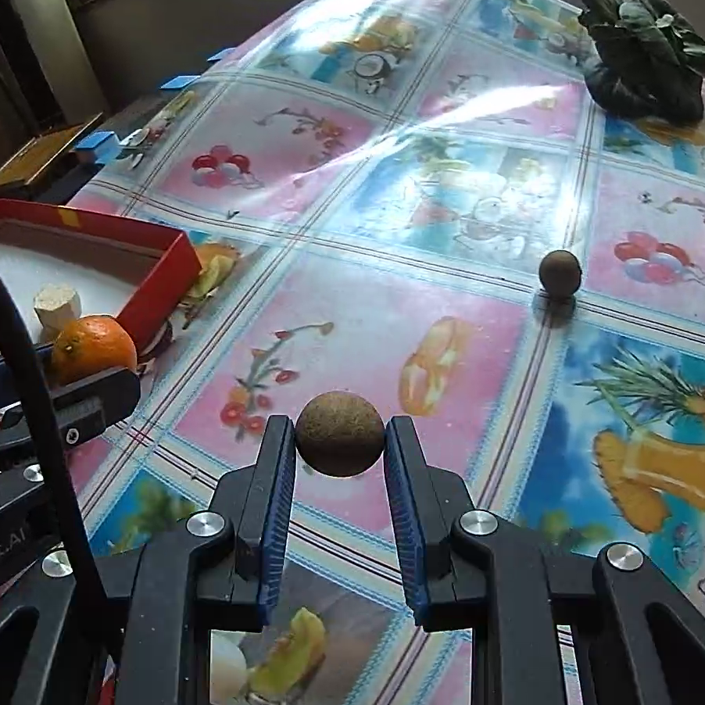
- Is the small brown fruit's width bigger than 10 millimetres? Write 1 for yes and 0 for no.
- 1
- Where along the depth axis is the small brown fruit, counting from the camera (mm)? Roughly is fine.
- Along the camera's viewing axis, the small brown fruit is 114 millimetres out.
